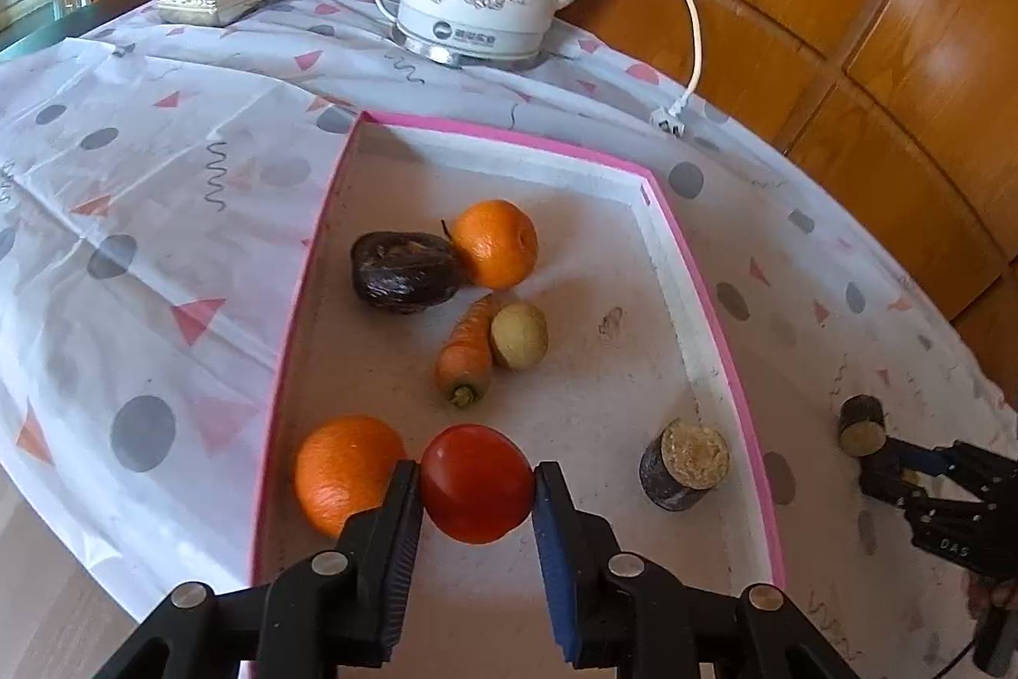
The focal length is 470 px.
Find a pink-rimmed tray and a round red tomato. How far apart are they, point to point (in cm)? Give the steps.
Pink-rimmed tray: at (724, 369), depth ≈ 19.7 cm
Round red tomato: at (476, 481), depth ≈ 10.3 cm
Difference in the image plane ≈ 11.8 cm
Depth difference = 19.7 − 10.3 = 9.4 cm
Total distance = √(difference in the image plane² + depth difference²) = √(11.8² + 9.4²) = 15.1 cm
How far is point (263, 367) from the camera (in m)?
0.174
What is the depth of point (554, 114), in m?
0.316
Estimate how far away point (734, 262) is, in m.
0.303
